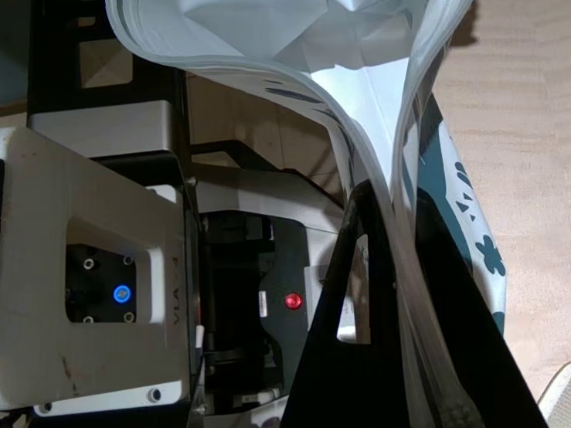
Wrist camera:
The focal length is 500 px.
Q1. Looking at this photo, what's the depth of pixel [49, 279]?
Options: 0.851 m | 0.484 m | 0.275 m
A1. 0.275 m

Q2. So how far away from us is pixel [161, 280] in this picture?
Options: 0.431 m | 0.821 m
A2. 0.431 m

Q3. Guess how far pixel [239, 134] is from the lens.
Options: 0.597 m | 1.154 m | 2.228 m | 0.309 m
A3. 1.154 m

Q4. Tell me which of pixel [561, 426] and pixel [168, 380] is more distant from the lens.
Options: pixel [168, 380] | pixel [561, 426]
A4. pixel [168, 380]

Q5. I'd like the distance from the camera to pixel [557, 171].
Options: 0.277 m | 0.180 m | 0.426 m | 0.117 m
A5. 0.277 m

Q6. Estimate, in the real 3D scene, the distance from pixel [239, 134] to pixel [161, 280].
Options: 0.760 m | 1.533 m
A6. 0.760 m

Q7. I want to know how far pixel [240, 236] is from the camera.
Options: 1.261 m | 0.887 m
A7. 0.887 m

